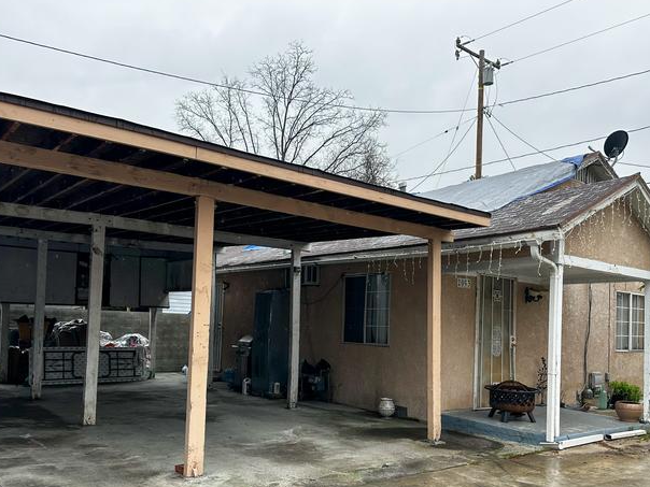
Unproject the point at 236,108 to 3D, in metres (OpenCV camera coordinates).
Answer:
(-4.54, -6.93, 30.82)

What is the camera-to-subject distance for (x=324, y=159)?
100ft

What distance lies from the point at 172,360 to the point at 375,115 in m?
18.8

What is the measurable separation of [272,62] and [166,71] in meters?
13.2

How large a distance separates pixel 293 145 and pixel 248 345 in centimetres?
1993

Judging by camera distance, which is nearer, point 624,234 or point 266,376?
point 624,234

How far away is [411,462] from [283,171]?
11.1ft

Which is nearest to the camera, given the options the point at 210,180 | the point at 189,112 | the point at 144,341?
the point at 210,180

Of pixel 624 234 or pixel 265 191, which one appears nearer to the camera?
pixel 265 191

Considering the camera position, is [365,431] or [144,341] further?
[144,341]

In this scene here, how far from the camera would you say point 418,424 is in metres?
8.68

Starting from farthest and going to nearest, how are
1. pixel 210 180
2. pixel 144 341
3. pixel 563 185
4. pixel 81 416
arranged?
1. pixel 144 341
2. pixel 563 185
3. pixel 81 416
4. pixel 210 180

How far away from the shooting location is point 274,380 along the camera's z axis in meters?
11.0

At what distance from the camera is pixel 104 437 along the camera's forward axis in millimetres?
7205

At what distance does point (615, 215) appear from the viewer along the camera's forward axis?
8.60 metres

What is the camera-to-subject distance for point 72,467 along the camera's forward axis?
5.75m

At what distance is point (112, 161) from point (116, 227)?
341cm

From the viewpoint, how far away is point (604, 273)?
862 cm

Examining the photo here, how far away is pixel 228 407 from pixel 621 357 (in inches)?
309

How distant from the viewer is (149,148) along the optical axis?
458 centimetres

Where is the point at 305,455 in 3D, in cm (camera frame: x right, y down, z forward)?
(-22, 232, 658)

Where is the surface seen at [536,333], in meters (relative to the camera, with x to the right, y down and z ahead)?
(3.57, 1.53, 10.23)

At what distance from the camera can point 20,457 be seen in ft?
19.8
